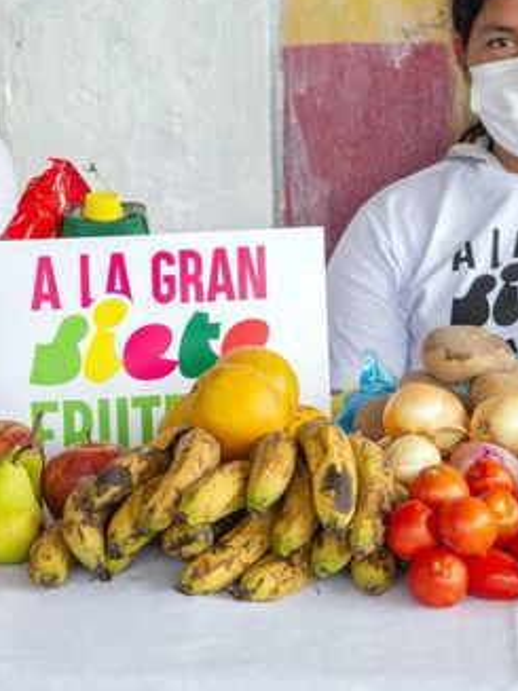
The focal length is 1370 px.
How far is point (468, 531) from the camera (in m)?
1.202
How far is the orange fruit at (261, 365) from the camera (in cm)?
145.1
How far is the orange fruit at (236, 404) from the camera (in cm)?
133.4
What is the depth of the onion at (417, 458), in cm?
134.7
